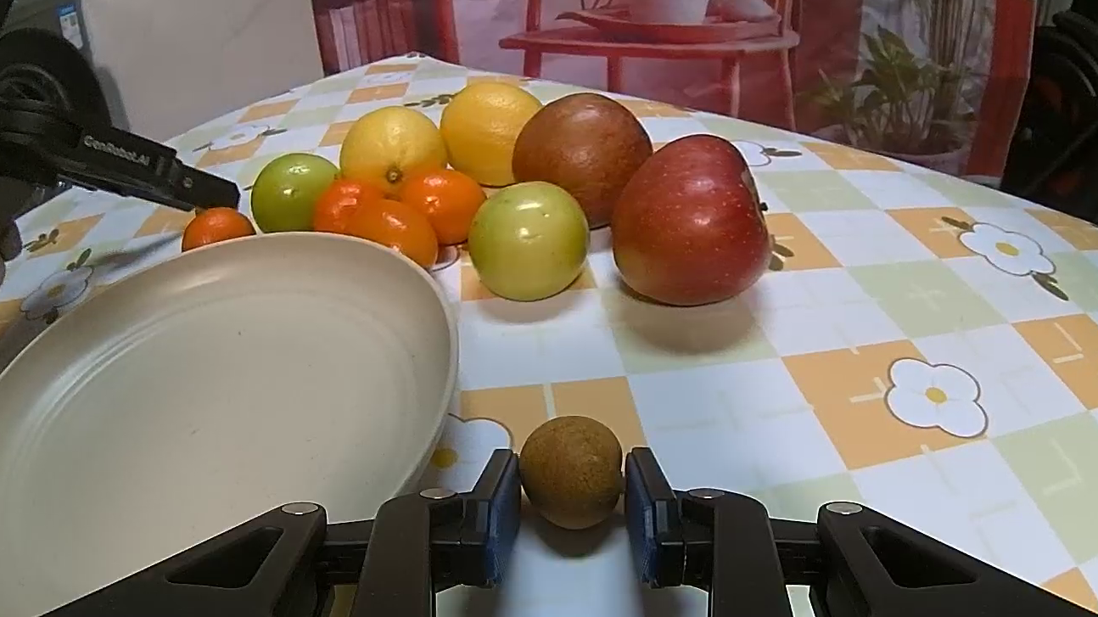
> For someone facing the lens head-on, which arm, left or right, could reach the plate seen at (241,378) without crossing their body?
right
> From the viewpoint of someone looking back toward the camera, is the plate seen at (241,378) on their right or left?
right
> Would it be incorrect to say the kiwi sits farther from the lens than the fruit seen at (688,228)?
yes
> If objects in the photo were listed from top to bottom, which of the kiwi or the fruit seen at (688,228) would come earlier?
the fruit
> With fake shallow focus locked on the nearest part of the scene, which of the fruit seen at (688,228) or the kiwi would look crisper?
the kiwi
